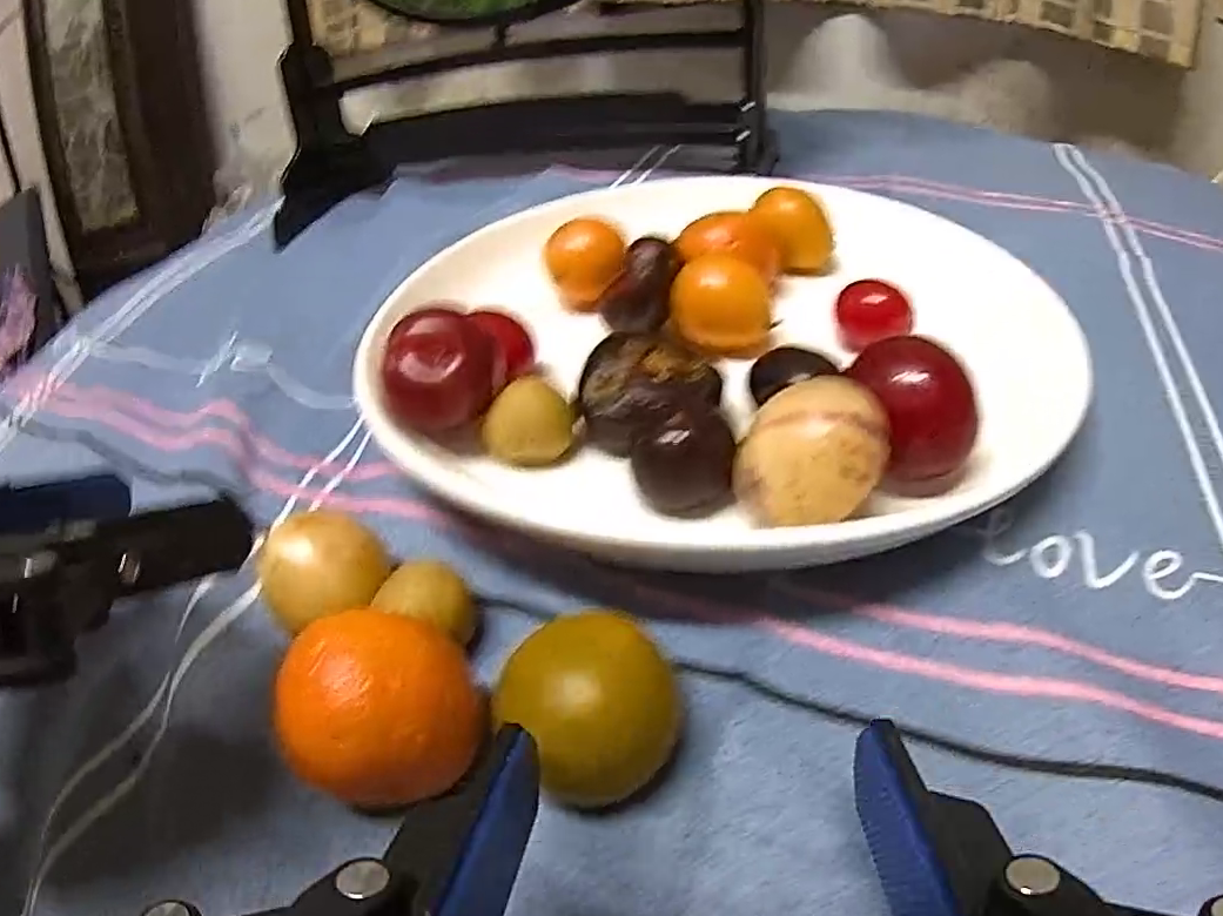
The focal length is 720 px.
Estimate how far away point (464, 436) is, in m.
0.212
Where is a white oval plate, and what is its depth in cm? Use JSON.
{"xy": [1017, 317], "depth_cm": 24.3}
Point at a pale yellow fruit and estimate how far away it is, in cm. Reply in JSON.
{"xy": [320, 566], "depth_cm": 16.0}
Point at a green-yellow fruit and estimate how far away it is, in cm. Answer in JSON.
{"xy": [589, 704], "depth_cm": 13.1}
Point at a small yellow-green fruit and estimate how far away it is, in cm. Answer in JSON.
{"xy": [427, 597], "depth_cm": 16.6}
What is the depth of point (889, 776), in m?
0.101
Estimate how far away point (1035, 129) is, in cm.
83.3
